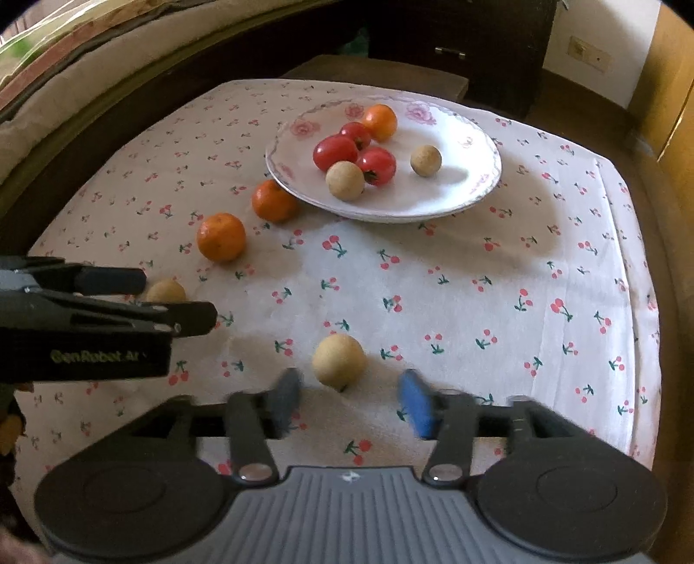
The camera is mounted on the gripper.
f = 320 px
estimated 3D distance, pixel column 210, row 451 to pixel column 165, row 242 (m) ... 0.169
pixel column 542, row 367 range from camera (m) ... 0.166
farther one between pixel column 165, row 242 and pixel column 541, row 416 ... pixel column 165, row 242
